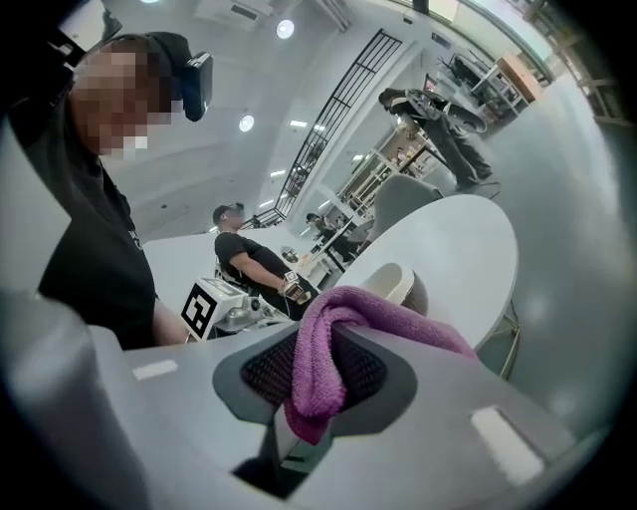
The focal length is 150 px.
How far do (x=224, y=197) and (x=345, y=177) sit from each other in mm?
5285

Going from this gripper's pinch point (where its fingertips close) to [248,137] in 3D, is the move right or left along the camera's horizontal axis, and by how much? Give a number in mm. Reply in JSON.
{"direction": "left", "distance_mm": 2568}

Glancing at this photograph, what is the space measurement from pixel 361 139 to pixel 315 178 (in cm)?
219.8

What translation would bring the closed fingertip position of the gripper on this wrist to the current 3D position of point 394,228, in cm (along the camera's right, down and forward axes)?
(27.8, -12.0, 39.5)

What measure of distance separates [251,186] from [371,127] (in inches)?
212.55

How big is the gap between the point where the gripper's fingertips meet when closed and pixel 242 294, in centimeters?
15.8

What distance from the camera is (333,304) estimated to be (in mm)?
105

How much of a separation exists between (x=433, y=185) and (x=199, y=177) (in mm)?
6847

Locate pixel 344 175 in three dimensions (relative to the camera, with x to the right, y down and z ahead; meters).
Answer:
(1.019, -2.794, 5.505)

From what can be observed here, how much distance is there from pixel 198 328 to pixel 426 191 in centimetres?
87.0

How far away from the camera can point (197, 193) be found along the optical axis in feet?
16.01

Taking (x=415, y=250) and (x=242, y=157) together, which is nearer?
(x=415, y=250)

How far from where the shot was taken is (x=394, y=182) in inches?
30.69

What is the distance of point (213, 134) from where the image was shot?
376.7 centimetres

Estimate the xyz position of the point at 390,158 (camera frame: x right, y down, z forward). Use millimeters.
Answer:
(2533, -3119, 4564)

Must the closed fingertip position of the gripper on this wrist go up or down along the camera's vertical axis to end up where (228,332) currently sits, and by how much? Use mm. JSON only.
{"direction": "down", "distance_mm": 41}

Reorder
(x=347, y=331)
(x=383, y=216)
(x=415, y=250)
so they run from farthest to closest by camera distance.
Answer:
(x=383, y=216), (x=415, y=250), (x=347, y=331)

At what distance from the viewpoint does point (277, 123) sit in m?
4.43

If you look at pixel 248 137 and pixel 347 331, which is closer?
pixel 347 331

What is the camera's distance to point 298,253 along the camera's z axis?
4.65m

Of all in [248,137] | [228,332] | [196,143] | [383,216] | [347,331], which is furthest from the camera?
[248,137]

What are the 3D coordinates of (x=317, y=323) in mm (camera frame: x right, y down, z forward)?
(-1, 52, 96)

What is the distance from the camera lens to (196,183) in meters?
4.58

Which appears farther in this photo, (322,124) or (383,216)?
(322,124)

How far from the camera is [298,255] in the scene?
458.8 cm

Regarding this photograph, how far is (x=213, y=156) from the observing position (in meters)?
4.34

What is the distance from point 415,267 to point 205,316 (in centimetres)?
34.5
